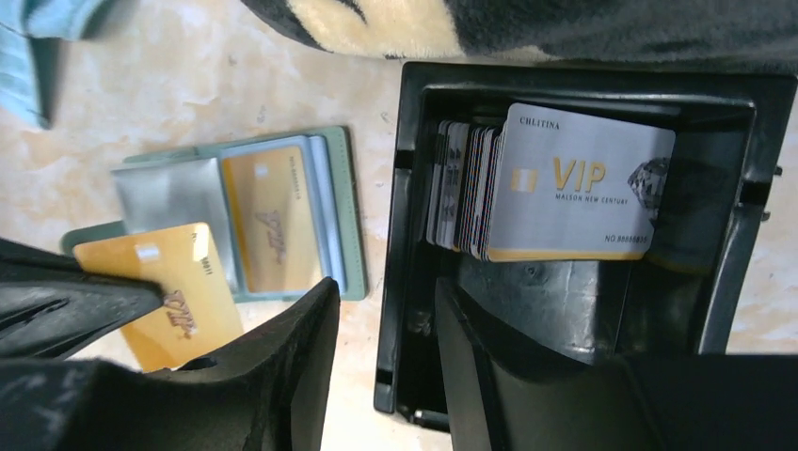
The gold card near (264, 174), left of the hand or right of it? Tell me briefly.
Left, that's it.

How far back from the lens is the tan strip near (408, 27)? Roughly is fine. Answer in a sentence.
I'd say 0.12 metres.

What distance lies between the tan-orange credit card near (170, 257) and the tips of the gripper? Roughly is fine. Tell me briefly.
Something like 0.11 metres.

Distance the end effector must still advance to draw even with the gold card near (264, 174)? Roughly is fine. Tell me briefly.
Around 0.10 metres forward.

